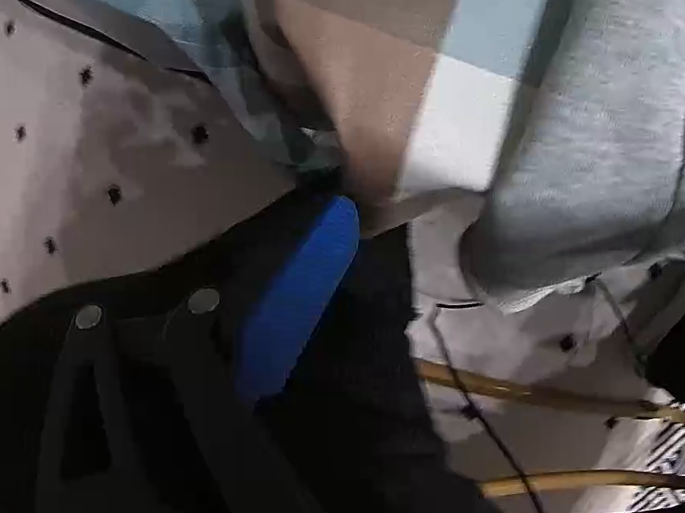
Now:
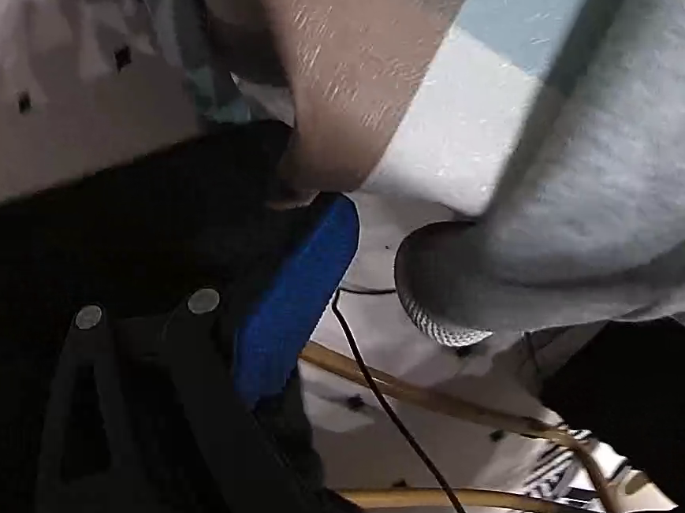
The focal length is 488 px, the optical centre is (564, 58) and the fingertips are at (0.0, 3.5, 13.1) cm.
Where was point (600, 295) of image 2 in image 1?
[602, 246]
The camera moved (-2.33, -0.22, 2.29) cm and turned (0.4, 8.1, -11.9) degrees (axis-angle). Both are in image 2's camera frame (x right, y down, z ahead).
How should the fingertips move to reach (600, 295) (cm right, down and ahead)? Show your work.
In image 1: (602, 246)
Lens distortion: significant, but it mostly cancels in the depth
Without the rotation = (602, 246) rotated by (-0.4, -8.1, 11.9) degrees = (493, 247)
Parallax in x = 493 - 600 = -107 px
Pixels from centre = 493 - 564 = -71 px
Depth = (focal length · move right - pixels from centre · move ahead) / parallax = (488 · (-2.33) - (-71) · 2.29) / (-107) = (-1137.04 - (-162.59)) / (-107) = -974.45 / (-107) = 9.1 cm
Right of the camera ≈ 0.7 cm
Down from the camera ≈ 4.8 cm
Offset = (right, down, depth) - fingertips = (0.7, 4.8, 9.1) - (0.0, 3.5, 13.1) = (0.7, 1.3, -4.0) cm
Between the fingers? maybe
